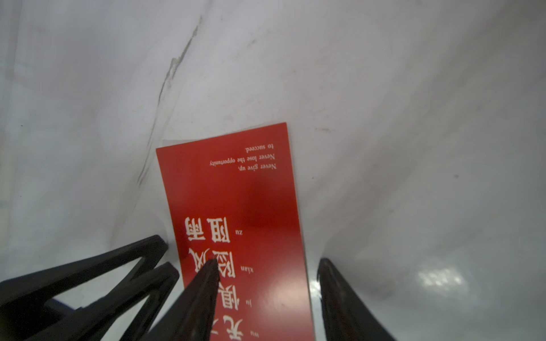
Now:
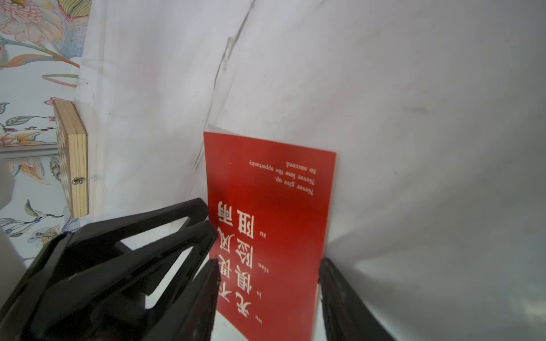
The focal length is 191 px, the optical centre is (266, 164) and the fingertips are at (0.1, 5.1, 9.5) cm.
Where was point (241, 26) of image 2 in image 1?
[185, 49]
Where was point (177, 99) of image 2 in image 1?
[116, 114]
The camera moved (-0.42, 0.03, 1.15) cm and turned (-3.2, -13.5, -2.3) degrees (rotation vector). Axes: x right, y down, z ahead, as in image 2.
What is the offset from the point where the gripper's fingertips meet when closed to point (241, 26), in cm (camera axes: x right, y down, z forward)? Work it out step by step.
In image 1: (185, 49)
Lens distortion: small
Without the rotation = (185, 49) rotated by (3.2, 13.5, 2.3) degrees = (237, 40)
Parallax in y = 40 − 26 = 14 px
Pixels from centre = 40 − 164 = -124 px
Depth = (focal length × move down − pixels from centre × move ahead) ÷ parallax = (191 × 0.03 − (-124) × 1.15) ÷ 14 = (5.73 − (-142.6)) ÷ 14 = 148.33 ÷ 14 = 10.6 cm
Right of the camera ≈ -1.4 cm
Down from the camera ≈ -7.1 cm
Offset = (right, down, depth) − fingertips = (-1.4, -7.1, 10.6) − (0.1, 5.1, 9.5) = (-1.5, -12.2, 1.1) cm
Would the fingertips close on that exact spot? no
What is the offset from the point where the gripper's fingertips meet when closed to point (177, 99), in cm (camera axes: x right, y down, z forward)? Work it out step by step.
In image 1: (116, 114)
Lens distortion: small
Without the rotation = (116, 114) rotated by (3.2, 13.5, 2.3) degrees = (179, 106)
Parallax in y = 106 − 99 = 7 px, too small to triangulate
Estimated depth ≈ 15.9 cm
Right of the camera ≈ -7.4 cm
Down from the camera ≈ -5.0 cm
Offset = (right, down, depth) − fingertips = (-7.4, -5.0, 15.9) − (0.1, 5.1, 9.5) = (-7.5, -10.1, 6.4) cm
Would the fingertips close on that exact spot? no
